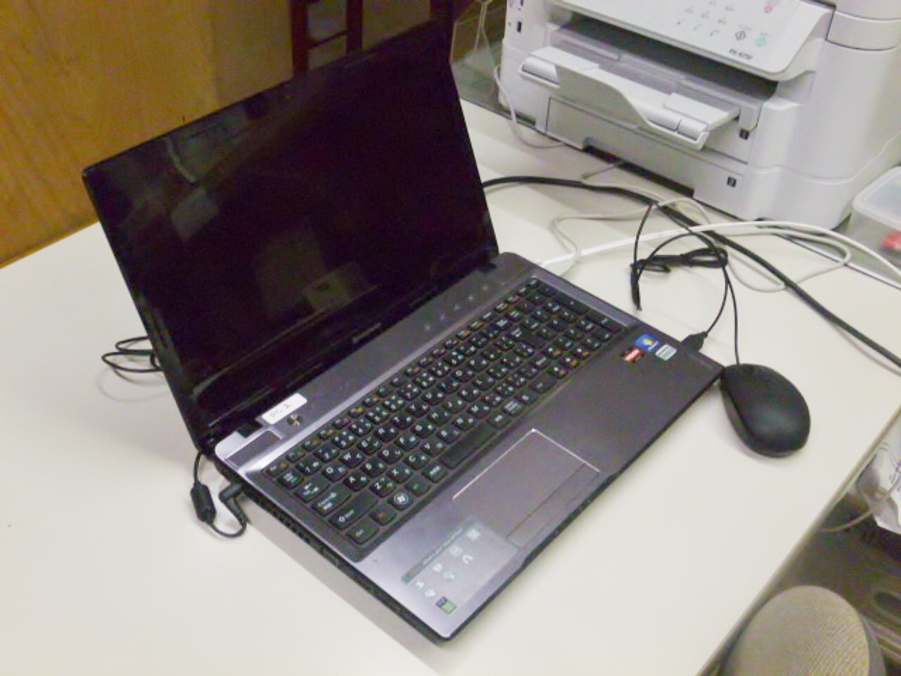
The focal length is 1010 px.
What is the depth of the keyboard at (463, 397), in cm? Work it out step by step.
Edges: (311, 510), (586, 306)
Physical span ≈ 29.2 cm
Apparent span = √((586 - 311)² + (510 - 306)²) = 342 px
Distance from the camera = focal length · physical span / apparent span = 1010 · 29.2 / 342 = 86.2 cm
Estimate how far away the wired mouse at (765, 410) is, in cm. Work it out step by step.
Edges: (765, 366), (765, 456)
Physical span ≈ 7.8 cm
Apparent span = 456 - 366 = 90 px
Distance from the camera = focal length · physical span / apparent span = 1010 · 7.8 / 90 = 87.5 cm
